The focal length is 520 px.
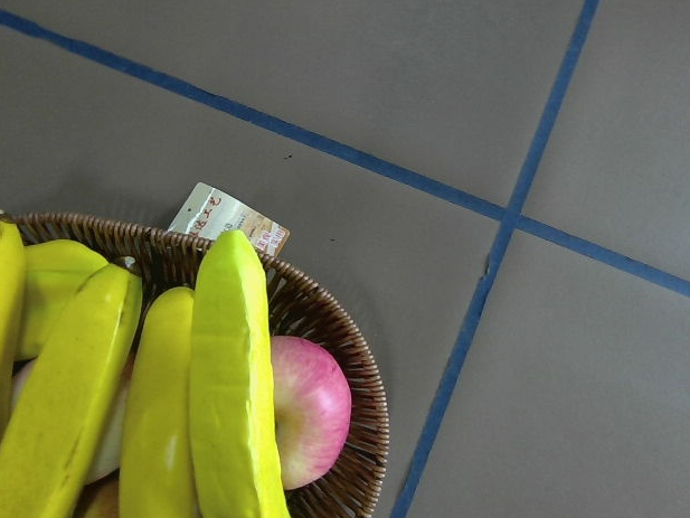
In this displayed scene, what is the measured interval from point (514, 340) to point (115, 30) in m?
0.349

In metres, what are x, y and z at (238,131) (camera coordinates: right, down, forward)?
(-0.073, -0.088, 0.356)

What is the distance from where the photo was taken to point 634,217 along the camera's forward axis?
359mm

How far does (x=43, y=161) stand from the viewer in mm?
352

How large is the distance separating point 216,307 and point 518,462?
0.784 feet

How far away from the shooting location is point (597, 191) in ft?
1.179

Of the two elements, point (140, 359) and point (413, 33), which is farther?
point (413, 33)

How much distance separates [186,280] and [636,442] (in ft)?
1.051

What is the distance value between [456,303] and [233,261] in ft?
0.566

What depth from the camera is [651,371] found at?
0.355 meters

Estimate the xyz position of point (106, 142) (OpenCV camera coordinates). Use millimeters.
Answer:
(-163, -80, 354)

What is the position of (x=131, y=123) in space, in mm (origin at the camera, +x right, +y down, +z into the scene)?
(-147, -93, 355)

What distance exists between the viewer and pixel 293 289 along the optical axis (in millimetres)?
313

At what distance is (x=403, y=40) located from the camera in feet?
1.187

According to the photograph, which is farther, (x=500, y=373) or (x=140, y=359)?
(x=500, y=373)

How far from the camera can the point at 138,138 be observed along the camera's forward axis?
1.163ft

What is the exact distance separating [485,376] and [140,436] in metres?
0.221

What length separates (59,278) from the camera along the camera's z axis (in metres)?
0.278

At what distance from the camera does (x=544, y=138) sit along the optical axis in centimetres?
36.0

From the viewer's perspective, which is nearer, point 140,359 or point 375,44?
point 140,359

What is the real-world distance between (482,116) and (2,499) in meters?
0.345
